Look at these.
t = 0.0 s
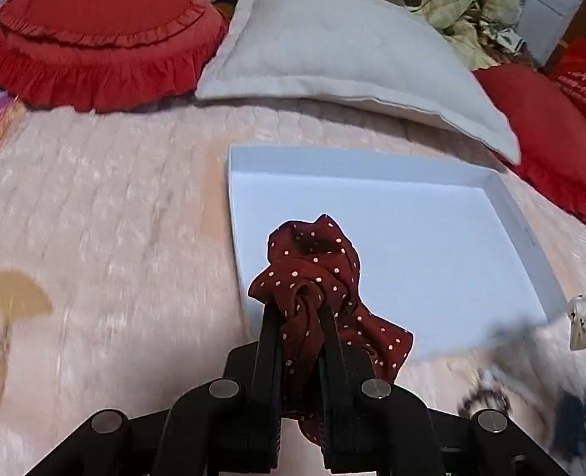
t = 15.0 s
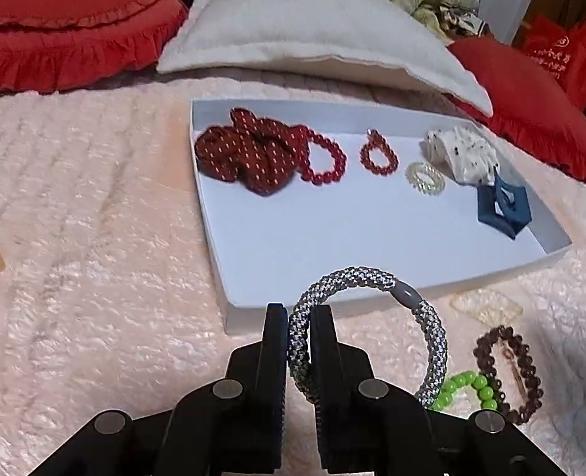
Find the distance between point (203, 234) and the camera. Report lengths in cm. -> 25.3 cm
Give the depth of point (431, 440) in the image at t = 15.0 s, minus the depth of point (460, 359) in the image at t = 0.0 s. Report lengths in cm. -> -23.6 cm
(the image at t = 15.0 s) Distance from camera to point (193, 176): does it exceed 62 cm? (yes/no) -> no
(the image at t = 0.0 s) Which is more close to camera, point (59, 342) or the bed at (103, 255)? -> point (59, 342)
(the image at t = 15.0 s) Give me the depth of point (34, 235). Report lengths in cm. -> 21.8 cm
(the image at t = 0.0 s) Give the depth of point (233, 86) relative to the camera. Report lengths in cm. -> 39.2 cm
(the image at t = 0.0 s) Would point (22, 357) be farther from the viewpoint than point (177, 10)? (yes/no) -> no
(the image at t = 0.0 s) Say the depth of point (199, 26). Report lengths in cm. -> 38.5 cm
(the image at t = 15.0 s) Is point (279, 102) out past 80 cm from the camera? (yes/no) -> no
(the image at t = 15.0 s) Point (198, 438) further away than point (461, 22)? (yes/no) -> no
